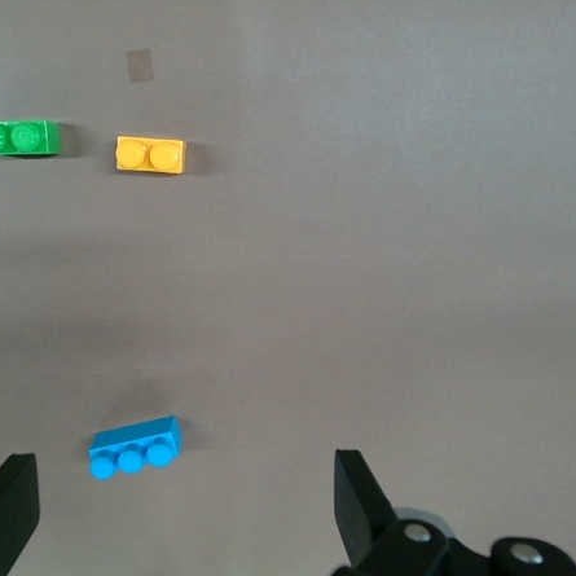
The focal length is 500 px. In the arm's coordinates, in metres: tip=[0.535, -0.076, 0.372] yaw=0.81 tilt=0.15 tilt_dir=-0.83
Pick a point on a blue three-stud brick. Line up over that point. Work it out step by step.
Blue three-stud brick: pixel (135, 447)
Where the gripper would land: (213, 246)
Gap right in the picture ≈ -0.089 m
Gap up in the picture ≈ -0.215 m
Picture right, in the arm's axes = (cos(yaw), sin(yaw)) = (cos(0.81), sin(0.81)) = (0.689, 0.724)
Picture up, in the arm's axes = (-sin(yaw), cos(yaw)) = (-0.724, 0.689)
Move = gap right × picture right + gap up × picture up = -0.089 × (0.689, 0.724) + (-0.215) × (-0.724, 0.689) = (0.094, -0.213) m
Goal = tip + move = (0.535, -0.076) + (0.094, -0.213) = (0.629, -0.289) m
Length of the move = √(0.094² + (-0.213)²) = 0.233 m
Lined up before moving (within 0.02 m)? 0.233 ≥ 0.02, so no
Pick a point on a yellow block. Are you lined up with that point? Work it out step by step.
Yellow block: pixel (150, 155)
Where the gripper would land: (213, 246)
Gap right in the picture ≈ -0.058 m
Gap up in the picture ≈ 0.095 m
Picture right, in the arm's axes = (cos(yaw), sin(yaw)) = (cos(0.81), sin(0.81)) = (0.689, 0.724)
Picture up, in the arm's axes = (-sin(yaw), cos(yaw)) = (-0.724, 0.689)
Move = gap right × picture right + gap up × picture up = -0.058 × (0.689, 0.724) + 0.095 × (-0.724, 0.689) = (-0.109, 0.023) m
Goal = tip + move = (0.535, -0.076) + (-0.109, 0.023) = (0.426, -0.053) m
Length of the move = √((-0.109)² + 0.023²) = 0.111 m
Lined up (within 0.02 m)? 0.111 ≥ 0.02, so no
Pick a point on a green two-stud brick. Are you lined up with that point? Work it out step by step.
Green two-stud brick: pixel (18, 139)
Where the gripper would land: (213, 246)
Gap right in the picture ≈ -0.175 m
Gap up in the picture ≈ 0.113 m
Picture right, in the arm's axes = (cos(yaw), sin(yaw)) = (cos(0.81), sin(0.81)) = (0.689, 0.724)
Picture up, in the arm's axes = (-sin(yaw), cos(yaw)) = (-0.724, 0.689)
Move = gap right × picture right + gap up × picture up = -0.175 × (0.689, 0.724) + 0.113 × (-0.724, 0.689) = (-0.202, -0.049) m
Goal = tip + move = (0.535, -0.076) + (-0.202, -0.049) = (0.333, -0.125) m
Length of the move = √((-0.202)² + (-0.049)²) = 0.208 m
Lined up (within 0.02 m)? 0.208 ≥ 0.02, so no
